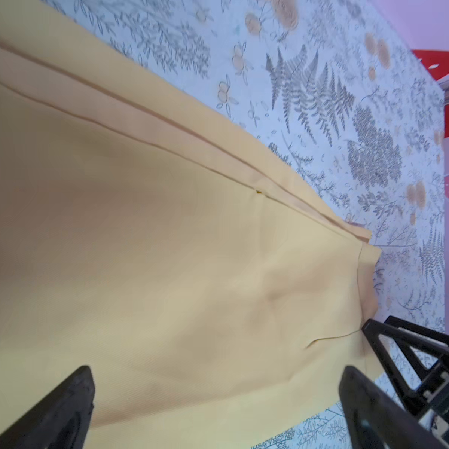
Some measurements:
How far left/right must the TCP travel to sit in line with the yellow skirt located at column 90, row 226? [millimetres] Format: JSON Count right as positive.
=> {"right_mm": -76}
Determine, in the wrist camera frame, whether the TCP must shift up or down to point straight at the yellow skirt located at column 90, row 226. Format: JSON
=> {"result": "up"}
How far forward is the yellow skirt located at column 90, row 226, measured from the fingertips along where the gripper points? [millimetres] Format: JSON
=> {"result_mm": 77}
